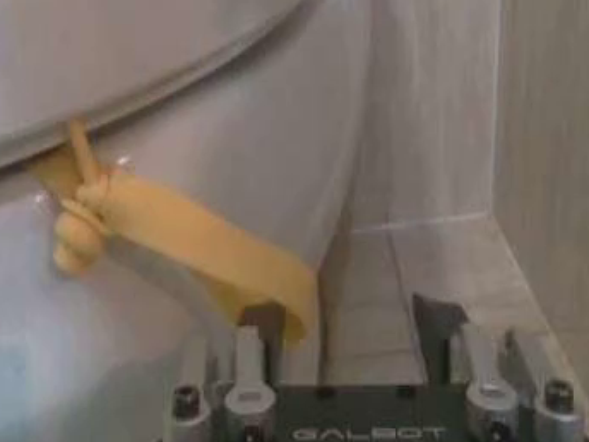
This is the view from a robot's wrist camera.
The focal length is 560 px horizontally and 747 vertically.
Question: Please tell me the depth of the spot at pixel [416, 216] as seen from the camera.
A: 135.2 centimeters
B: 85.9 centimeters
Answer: B

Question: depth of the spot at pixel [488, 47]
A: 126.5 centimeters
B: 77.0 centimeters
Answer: B

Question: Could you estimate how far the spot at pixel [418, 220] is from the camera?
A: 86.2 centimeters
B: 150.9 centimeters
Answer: A

